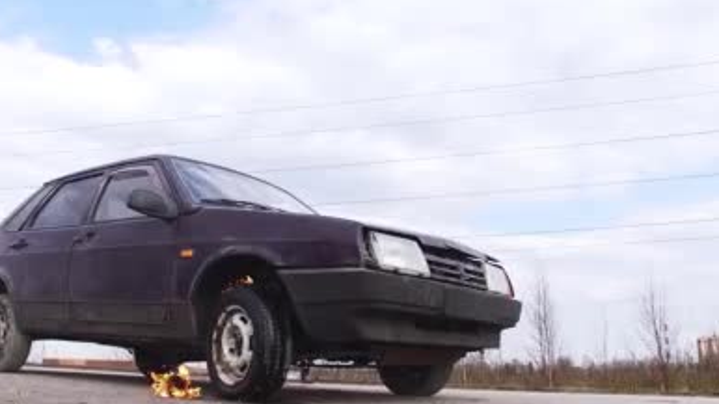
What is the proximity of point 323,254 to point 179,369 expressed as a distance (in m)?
2.45

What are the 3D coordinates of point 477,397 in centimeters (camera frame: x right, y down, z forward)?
(90, 149, 690)

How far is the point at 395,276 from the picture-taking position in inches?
195

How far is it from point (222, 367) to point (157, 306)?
69 centimetres

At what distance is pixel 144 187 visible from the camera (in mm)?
6183

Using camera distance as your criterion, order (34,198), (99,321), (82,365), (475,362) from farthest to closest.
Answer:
(475,362) > (82,365) > (34,198) > (99,321)

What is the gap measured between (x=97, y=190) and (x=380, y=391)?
2699 mm

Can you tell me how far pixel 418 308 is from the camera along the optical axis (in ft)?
16.7

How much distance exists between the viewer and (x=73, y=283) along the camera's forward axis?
634 centimetres

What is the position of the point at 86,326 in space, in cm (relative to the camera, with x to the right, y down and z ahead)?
(-193, 88, 628)

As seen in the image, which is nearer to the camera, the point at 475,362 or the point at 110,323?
the point at 110,323

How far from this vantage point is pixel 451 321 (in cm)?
550

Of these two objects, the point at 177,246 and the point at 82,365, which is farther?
the point at 82,365

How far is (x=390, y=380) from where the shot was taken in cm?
671

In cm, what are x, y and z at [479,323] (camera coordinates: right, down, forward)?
(76, 77, 580)

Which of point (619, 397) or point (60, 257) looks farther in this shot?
point (619, 397)

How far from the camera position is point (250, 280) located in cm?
540

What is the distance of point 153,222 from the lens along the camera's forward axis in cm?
588

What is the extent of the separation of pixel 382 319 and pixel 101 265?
2.25m

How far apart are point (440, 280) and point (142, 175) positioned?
2281 mm

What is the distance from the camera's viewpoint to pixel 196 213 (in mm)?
5625

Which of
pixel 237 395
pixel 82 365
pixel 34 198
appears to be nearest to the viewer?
pixel 237 395

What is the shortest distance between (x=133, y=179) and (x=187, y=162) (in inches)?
17.8
